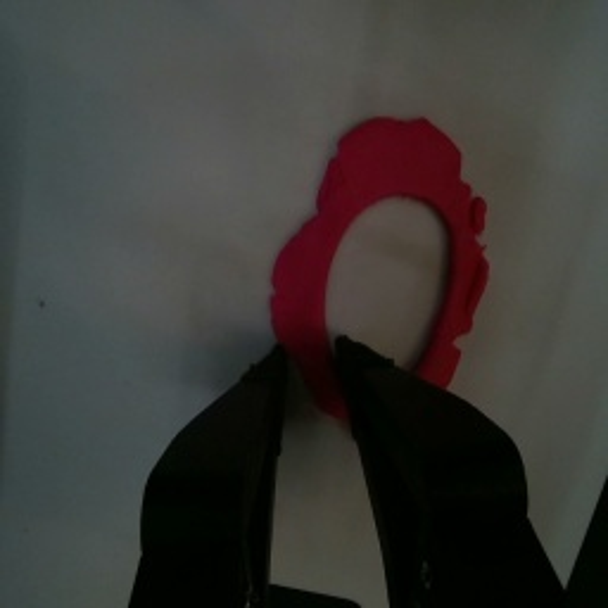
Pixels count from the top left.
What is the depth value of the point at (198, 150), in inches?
I'd estimate 4.6in.
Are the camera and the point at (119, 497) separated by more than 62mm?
yes
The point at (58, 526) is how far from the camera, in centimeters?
Close to 14.3cm.
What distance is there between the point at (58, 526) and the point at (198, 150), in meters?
Straight line: 0.122m.
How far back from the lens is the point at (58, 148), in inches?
It's about 4.5in away.
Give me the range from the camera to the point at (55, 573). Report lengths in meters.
0.148m, roughly.
